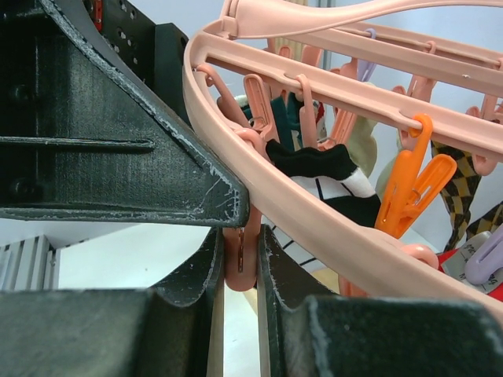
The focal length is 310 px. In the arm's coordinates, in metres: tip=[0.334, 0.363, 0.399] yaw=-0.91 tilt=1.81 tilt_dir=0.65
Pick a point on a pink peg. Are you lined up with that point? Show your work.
Pink peg: pixel (240, 260)
Spot straight below the gripper: (243, 232)
Error right in the image ≈ -0.001 m
Error up in the image ≈ -0.024 m
Image right, in the arm's axes = (cos(yaw), sin(yaw)) = (cos(-0.91), sin(-0.91)) = (0.614, -0.790)
Image up, in the arm's axes = (-sin(yaw), cos(yaw)) = (0.790, 0.614)
Move = error right × image right + error up × image up = -0.001 × (0.614, -0.790) + (-0.024) × (0.790, 0.614) = (-0.020, -0.014) m
Goal = tip + move = (0.334, 0.363) + (-0.020, -0.014) = (0.314, 0.349) m
Length of the move = √((-0.020)² + (-0.014)²) = 0.024 m
Lined up (within 0.02 m)? 0.024 ≥ 0.02, so no
